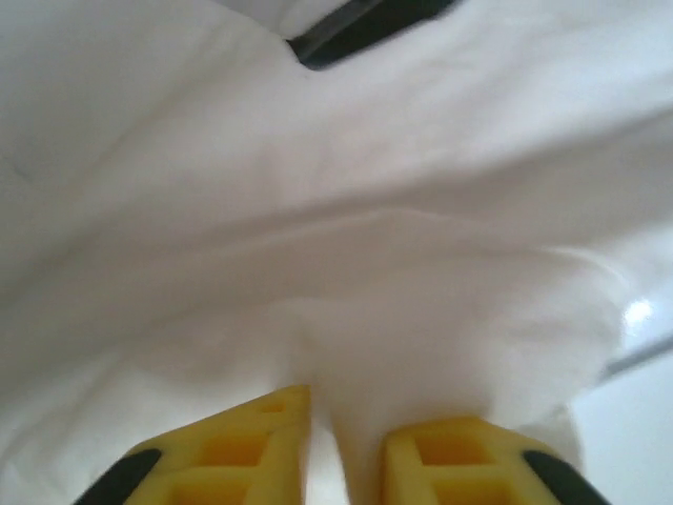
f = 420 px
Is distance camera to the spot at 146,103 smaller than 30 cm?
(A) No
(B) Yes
B
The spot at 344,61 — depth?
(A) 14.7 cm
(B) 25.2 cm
A
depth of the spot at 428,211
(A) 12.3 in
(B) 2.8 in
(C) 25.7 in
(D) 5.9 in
D
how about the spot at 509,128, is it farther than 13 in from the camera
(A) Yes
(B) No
B
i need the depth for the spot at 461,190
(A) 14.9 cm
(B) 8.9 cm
A
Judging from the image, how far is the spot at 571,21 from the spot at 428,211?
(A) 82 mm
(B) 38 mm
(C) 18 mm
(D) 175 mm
A
